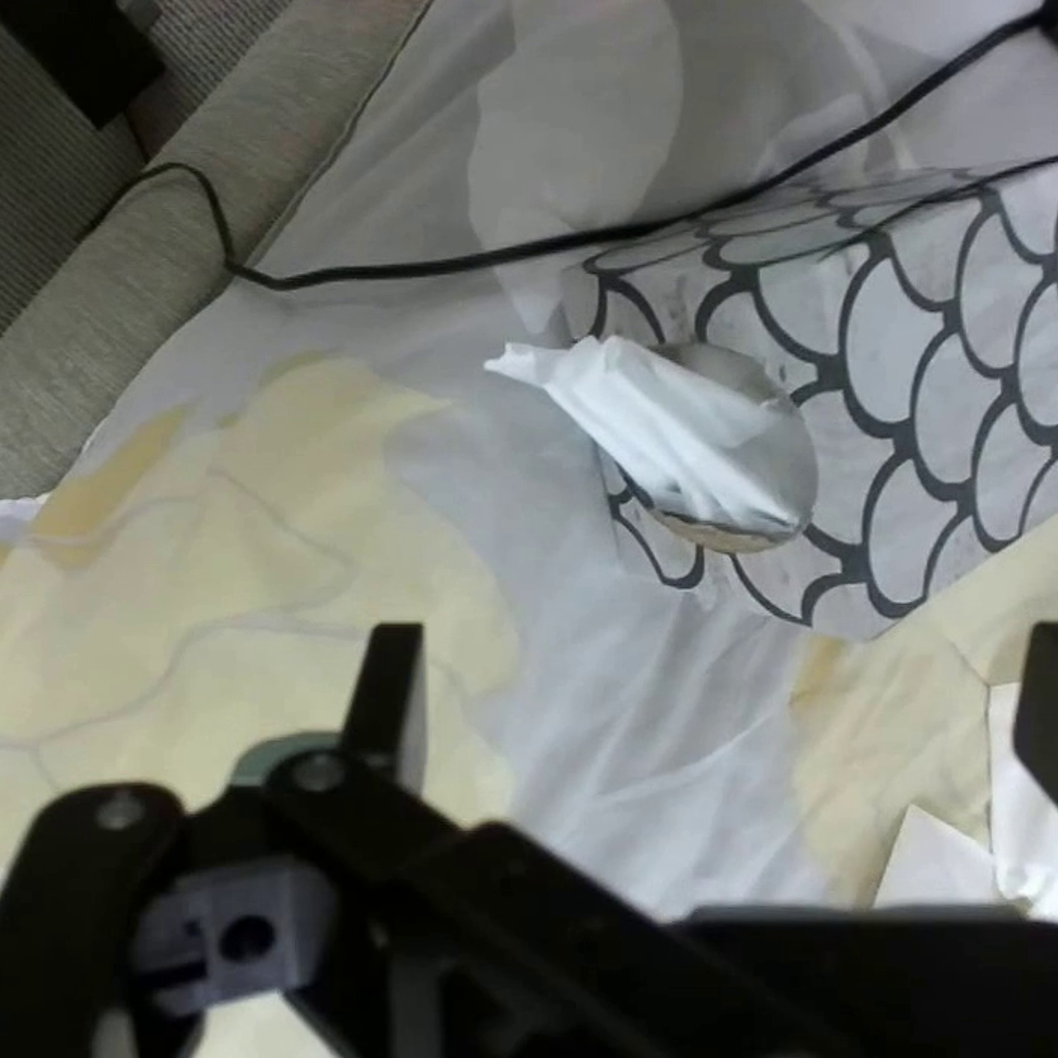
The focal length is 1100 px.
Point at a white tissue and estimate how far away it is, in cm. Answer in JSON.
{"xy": [676, 423], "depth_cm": 30.8}
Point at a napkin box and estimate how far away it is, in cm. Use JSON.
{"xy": [938, 360], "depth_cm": 31.2}
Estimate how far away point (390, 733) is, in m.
0.13
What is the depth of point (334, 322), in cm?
41.3
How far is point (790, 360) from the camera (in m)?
0.30
